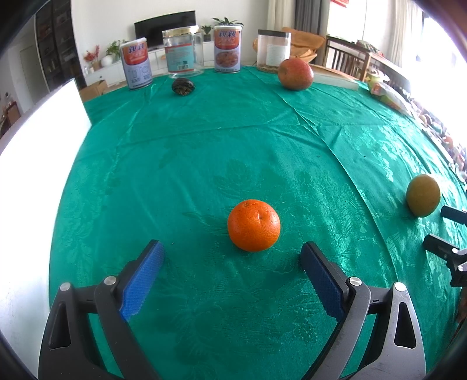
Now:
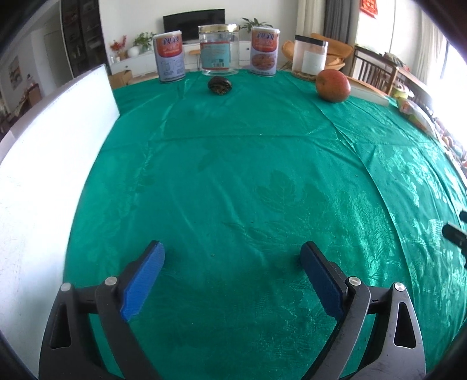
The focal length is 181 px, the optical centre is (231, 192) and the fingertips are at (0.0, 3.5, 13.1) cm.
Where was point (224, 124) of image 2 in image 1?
[185, 122]
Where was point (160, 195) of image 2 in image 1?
[126, 194]
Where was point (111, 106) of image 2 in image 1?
[82, 118]
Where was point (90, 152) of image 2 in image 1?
[65, 162]
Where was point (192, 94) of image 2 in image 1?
[157, 98]
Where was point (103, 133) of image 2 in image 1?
[77, 144]
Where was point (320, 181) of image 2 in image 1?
[278, 165]
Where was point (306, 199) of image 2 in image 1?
[263, 183]
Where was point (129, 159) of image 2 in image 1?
[99, 165]
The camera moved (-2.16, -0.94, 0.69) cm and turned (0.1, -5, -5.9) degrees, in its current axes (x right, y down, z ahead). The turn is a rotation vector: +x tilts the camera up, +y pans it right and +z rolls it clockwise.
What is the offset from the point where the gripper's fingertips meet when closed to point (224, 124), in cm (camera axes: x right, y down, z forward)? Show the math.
Match in image 1: (185, 122)
Lens distortion: too large to triangulate
Depth ~ 20.5 cm
Right of the camera ~ -0.8 cm
Down from the camera ~ -8.2 cm
Offset = (right, down, depth) - fingertips = (-0.8, -8.2, 20.5) - (0.0, 3.5, 13.1) = (-0.8, -11.7, 7.4) cm
Between the fingers? no
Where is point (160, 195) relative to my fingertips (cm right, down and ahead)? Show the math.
Match in image 1: (126, 194)
Lens distortion: too large to triangulate
Depth ~ 14.2 cm
Right of the camera ~ -5.9 cm
Down from the camera ~ 0.2 cm
Offset = (right, down, depth) - fingertips = (-5.9, 0.2, 14.2) - (0.0, 3.5, 13.1) = (-5.9, -3.3, 1.1) cm
Between the fingers? no
